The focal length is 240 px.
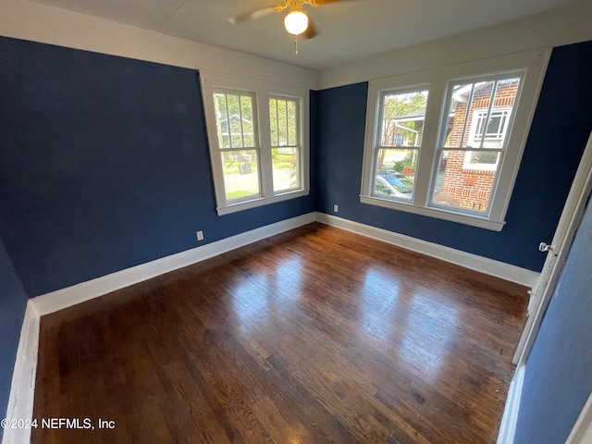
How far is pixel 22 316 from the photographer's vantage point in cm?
190

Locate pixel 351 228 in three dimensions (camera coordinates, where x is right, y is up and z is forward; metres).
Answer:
(0.94, -0.10, 4.02)

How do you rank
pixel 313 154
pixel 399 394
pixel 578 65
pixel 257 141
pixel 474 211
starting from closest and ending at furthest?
pixel 399 394
pixel 578 65
pixel 474 211
pixel 257 141
pixel 313 154

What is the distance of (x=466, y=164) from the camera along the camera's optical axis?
2732 millimetres

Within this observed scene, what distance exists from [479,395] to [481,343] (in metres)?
0.49

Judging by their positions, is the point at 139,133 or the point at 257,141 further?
the point at 257,141

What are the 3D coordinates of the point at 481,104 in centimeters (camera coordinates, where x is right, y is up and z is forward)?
(196, 125, 252)

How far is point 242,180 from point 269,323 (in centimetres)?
206

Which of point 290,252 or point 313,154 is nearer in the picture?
point 290,252

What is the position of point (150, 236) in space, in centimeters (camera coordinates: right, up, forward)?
(-165, -16, 270)

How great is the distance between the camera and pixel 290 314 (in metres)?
2.15

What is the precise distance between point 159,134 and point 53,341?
80.4 inches

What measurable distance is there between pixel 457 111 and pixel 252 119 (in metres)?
2.49

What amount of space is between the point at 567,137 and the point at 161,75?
386 cm

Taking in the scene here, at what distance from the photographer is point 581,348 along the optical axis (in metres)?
0.70

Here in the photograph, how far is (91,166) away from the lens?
87.4 inches

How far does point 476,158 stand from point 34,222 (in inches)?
171

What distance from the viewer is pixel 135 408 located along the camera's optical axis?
1417 mm

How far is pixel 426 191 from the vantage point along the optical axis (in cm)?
307

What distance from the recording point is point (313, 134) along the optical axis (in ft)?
13.3

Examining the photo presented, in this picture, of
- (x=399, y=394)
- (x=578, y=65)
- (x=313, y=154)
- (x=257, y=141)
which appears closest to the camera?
(x=399, y=394)

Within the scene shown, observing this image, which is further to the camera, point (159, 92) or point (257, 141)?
point (257, 141)

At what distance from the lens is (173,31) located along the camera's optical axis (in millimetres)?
2320
